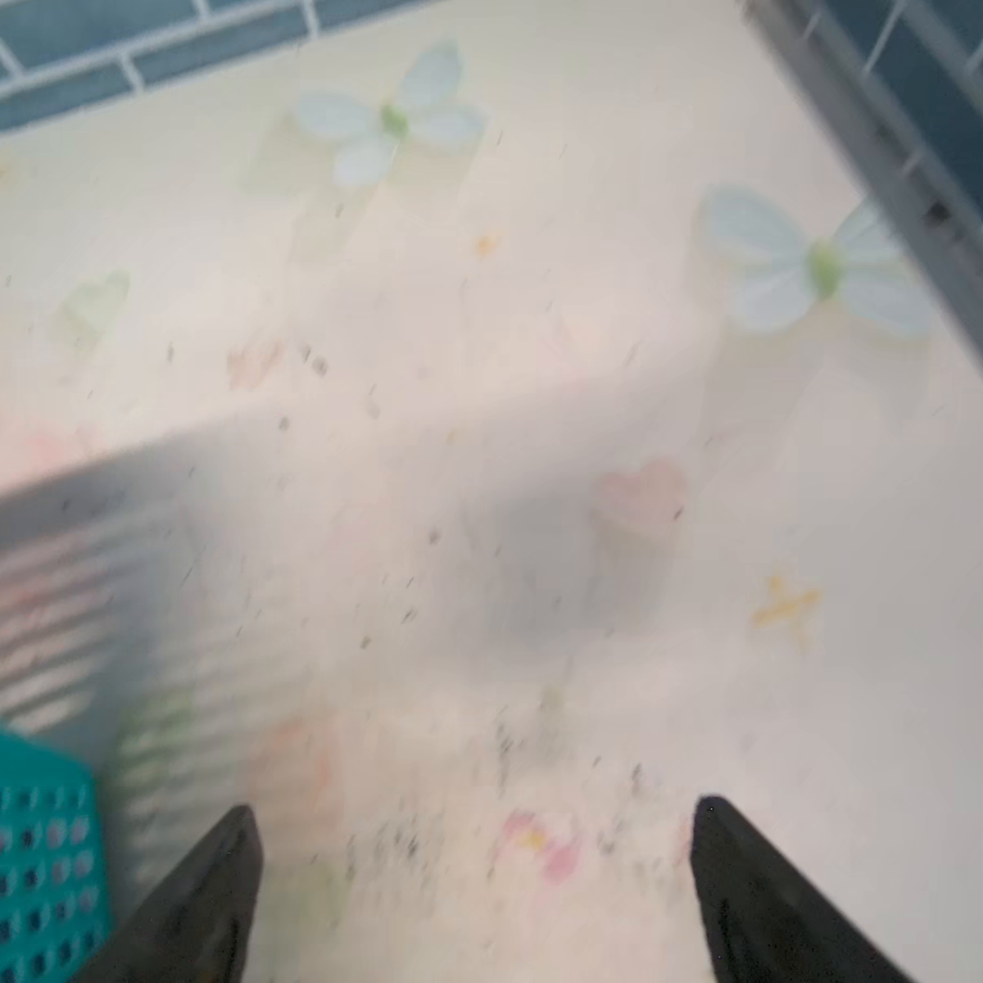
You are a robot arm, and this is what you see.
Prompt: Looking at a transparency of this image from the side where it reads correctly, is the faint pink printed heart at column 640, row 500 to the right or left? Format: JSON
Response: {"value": "right"}

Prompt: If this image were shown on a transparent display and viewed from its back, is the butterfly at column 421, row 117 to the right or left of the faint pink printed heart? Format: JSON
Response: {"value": "right"}

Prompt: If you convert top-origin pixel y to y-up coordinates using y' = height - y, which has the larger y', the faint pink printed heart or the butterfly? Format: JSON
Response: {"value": "the butterfly"}

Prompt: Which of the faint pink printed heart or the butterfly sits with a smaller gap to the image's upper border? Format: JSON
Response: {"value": "the butterfly"}

